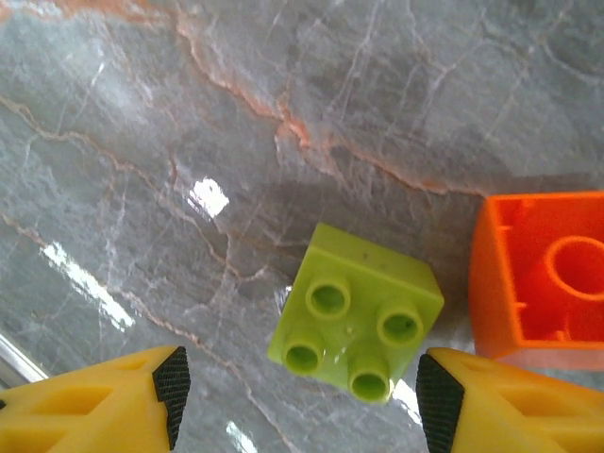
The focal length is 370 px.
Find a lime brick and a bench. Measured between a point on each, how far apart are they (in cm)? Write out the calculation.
Lime brick: at (358, 326), depth ~ 8.3 cm
Bench: at (142, 142), depth ~ 9.9 cm
Difference across the image ~ 7.1 cm
Depth difference = 9.9 - 8.3 = 1.6 cm
Straight-line distance = sqrt(difference across the image**2 + depth difference**2) = sqrt(7.1**2 + 1.6**2) = 7.3 cm
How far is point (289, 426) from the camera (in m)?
0.120
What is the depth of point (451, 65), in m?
0.082
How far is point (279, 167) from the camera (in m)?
0.095
